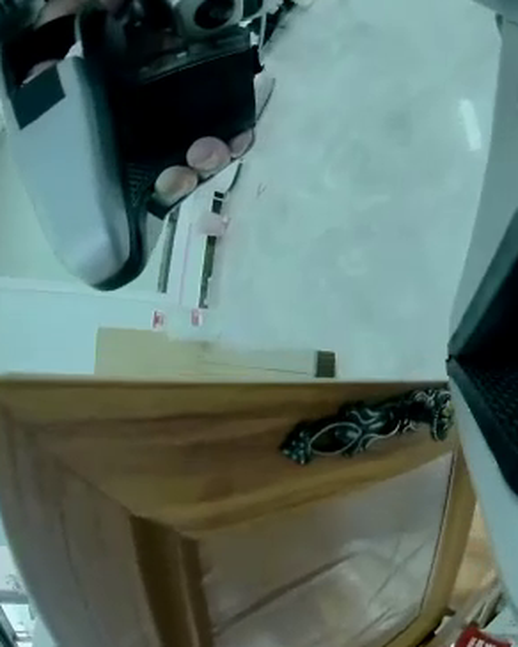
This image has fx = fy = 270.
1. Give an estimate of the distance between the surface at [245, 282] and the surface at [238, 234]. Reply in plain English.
In the real scene, the surface at [245, 282] and the surface at [238, 234] are separated by 1.7 feet, point to point.
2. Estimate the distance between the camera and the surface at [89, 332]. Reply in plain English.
The surface at [89, 332] sits 7.4 feet from the camera.
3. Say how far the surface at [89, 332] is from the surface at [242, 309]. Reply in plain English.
As the crow flies, the surface at [89, 332] to the surface at [242, 309] is 4.8 feet.
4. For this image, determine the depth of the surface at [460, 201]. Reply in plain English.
The distance from the camera to the surface at [460, 201] is 1.9 feet.
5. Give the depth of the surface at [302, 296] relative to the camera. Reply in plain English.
The range from the camera to the surface at [302, 296] is 3.9 feet.
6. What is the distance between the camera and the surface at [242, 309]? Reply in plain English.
The z-distance from the camera to the surface at [242, 309] is 6.0 feet.
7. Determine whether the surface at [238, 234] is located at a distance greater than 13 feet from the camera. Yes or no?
no
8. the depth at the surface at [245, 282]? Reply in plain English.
In this image, the depth of the surface at [245, 282] is roughly 6.0 feet.
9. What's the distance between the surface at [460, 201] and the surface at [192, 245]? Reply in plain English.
The estimated distance from the surface at [192, 245] to the surface at [460, 201] is 8.2 feet.
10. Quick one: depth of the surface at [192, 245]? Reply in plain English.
In camera coordinates, the surface at [192, 245] has a depth of 8.9 feet.
